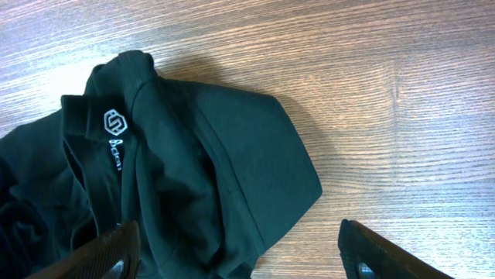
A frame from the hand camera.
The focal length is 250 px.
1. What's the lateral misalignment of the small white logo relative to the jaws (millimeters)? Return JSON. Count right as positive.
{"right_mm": -96}
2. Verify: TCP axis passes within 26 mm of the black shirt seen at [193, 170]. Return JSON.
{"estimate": false}
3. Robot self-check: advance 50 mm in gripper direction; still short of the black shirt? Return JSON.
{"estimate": true}
